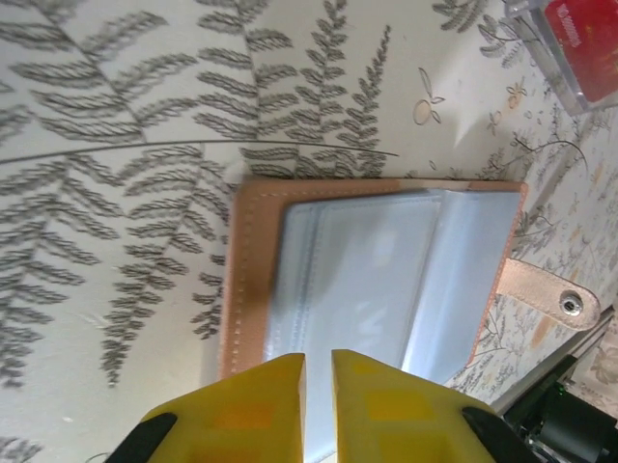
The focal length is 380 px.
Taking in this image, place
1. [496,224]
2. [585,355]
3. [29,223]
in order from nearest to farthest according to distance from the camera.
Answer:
[29,223]
[496,224]
[585,355]

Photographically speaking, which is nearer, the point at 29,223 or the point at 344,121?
the point at 29,223

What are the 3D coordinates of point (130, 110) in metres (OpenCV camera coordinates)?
(-0.033, -0.022, 0.068)

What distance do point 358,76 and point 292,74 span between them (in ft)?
0.072

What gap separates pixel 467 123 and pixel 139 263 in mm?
123

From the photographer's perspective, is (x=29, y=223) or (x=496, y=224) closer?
(x=29, y=223)

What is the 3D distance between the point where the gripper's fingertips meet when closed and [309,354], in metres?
0.017

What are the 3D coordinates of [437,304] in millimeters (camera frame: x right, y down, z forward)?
(52, 30, 156)

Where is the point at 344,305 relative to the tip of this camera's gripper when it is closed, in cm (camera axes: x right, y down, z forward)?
(0.8, -1.2, 2.0)

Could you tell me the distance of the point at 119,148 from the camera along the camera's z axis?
0.068 m

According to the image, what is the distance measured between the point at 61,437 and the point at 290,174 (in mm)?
77

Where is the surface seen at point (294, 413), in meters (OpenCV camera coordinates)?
(-0.003, 0.032, 0.065)

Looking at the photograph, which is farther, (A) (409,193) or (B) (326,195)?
(A) (409,193)

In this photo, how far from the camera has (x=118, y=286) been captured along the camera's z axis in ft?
0.252

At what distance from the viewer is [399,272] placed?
0.419 ft

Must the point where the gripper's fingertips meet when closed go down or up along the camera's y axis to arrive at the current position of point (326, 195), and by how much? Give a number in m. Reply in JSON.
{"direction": "up", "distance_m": 0.044}

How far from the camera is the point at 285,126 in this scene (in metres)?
0.090

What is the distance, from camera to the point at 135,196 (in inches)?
2.88

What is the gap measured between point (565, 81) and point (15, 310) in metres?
0.218

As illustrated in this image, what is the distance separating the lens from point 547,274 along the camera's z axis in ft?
0.620

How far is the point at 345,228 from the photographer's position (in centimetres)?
10.2

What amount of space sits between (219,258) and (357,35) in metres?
0.065

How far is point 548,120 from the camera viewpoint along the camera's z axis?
0.188 metres

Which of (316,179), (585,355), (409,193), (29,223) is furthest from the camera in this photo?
(585,355)

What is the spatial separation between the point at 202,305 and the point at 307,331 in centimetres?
3.1

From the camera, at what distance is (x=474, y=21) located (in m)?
0.123

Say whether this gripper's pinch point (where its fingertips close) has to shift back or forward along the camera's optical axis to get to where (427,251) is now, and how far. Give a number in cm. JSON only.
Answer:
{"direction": "forward", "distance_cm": 4.2}
